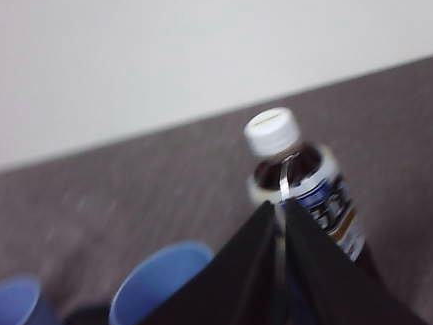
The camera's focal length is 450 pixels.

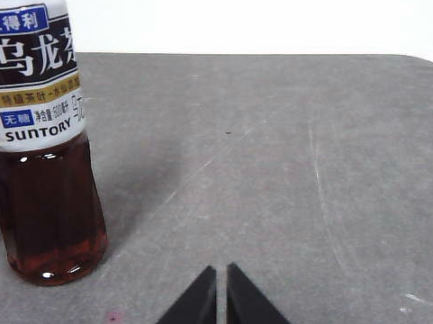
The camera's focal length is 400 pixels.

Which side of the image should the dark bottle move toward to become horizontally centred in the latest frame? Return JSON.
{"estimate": "right"}
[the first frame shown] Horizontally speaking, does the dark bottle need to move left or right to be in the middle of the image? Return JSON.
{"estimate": "left"}
